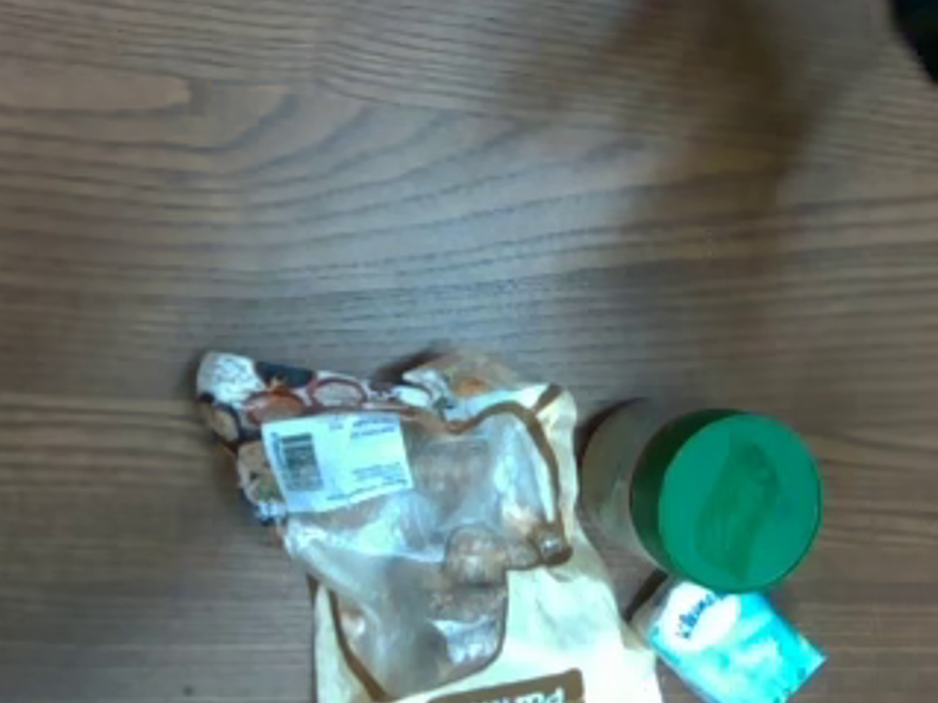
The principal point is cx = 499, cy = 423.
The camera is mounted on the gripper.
- where is the jar lid relative to the camera? answer as x, y, z in centimetres, using x right, y down, z forward.
= (8.1, 1.9, 34.1)
- Estimate the offset from the camera to the white barcode label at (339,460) in centimetres, expressed along x right, y down, z forward.
= (-5.8, 1.3, 34.7)
